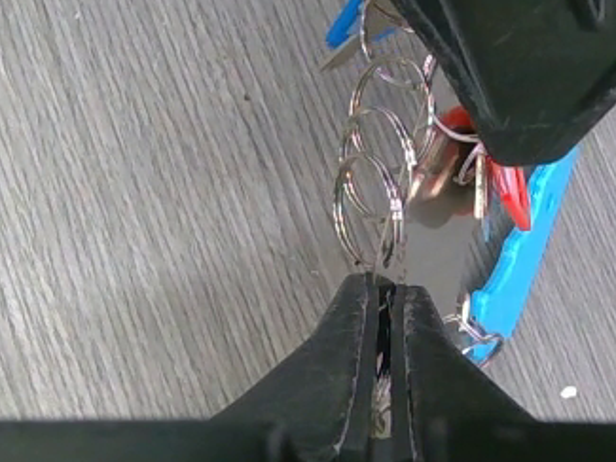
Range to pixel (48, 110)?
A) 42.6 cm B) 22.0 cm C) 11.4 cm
B
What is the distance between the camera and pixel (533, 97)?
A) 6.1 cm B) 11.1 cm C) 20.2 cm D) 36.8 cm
B
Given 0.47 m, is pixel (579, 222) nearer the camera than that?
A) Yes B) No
A
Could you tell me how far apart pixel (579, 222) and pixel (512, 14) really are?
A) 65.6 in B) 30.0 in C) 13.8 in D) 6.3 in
D
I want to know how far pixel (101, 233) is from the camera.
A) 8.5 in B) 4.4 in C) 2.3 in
A
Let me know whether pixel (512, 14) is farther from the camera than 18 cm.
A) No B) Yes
A
